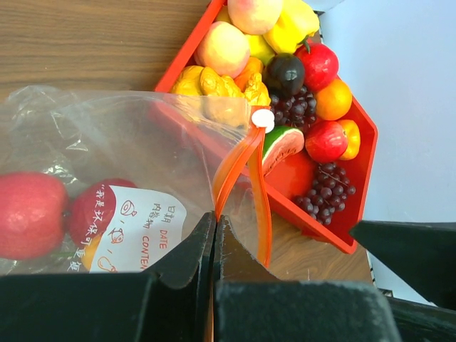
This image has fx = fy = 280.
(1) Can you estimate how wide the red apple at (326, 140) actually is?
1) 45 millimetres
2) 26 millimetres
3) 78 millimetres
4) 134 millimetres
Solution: 3
